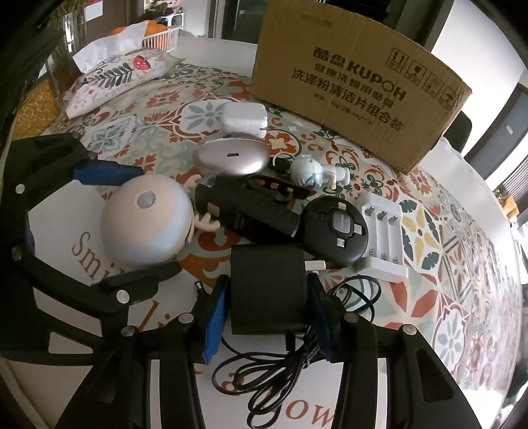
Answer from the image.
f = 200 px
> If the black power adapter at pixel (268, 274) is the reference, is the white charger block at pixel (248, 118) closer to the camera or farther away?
farther
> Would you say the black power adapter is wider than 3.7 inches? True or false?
False.
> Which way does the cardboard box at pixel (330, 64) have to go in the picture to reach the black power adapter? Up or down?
down
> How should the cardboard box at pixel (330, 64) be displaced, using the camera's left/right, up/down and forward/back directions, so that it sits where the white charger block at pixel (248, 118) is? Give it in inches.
left: 3.1, down: 2.3 and forward: 0.9
